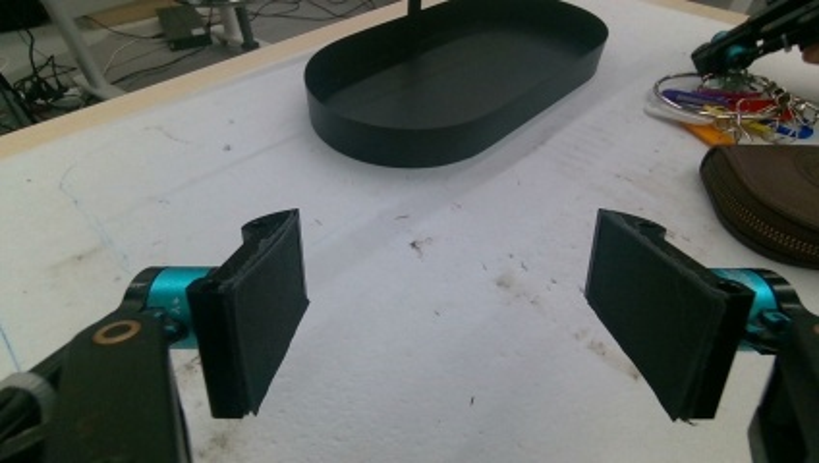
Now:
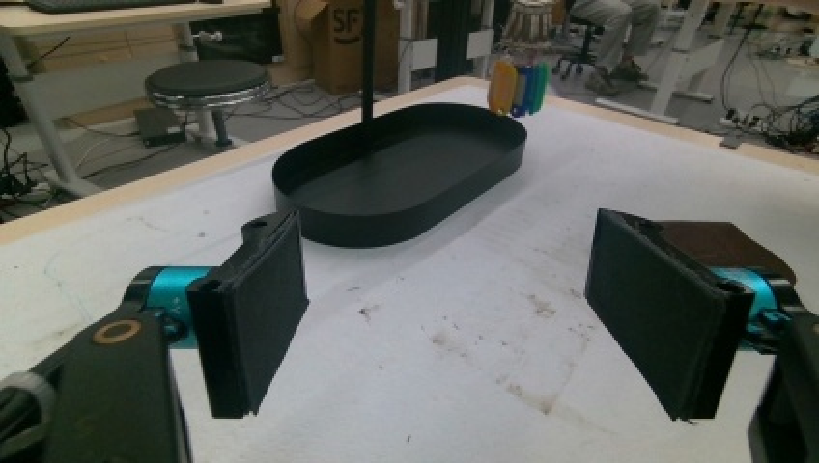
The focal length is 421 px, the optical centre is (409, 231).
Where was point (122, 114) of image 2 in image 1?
[144, 14]
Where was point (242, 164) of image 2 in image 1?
[270, 66]
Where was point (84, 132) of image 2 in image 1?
[107, 33]
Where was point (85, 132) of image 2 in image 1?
[109, 33]
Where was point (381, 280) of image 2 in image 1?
[434, 208]
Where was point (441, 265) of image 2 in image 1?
[504, 191]
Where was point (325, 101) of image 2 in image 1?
[357, 0]
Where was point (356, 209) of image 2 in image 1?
[402, 121]
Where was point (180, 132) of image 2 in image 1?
[205, 34]
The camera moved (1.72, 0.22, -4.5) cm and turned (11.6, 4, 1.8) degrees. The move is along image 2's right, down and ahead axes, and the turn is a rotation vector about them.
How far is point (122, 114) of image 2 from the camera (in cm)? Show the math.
Match in image 1: (144, 14)
Lens distortion: small
Corrected for the turn = (144, 14) rotated by (-11.6, -4, -1.8) degrees = (119, 114)
Shift in x = 119 - 122 = -3 px, too small to triangulate
Depth ~ 210.8 cm
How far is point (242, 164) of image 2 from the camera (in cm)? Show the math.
Match in image 1: (270, 66)
Lens distortion: small
Corrected for the turn = (270, 66) rotated by (-11.6, -4, -1.8) degrees = (242, 160)
Shift in y = 160 - 164 = -4 px, too small to triangulate
Depth ~ 42.9 cm
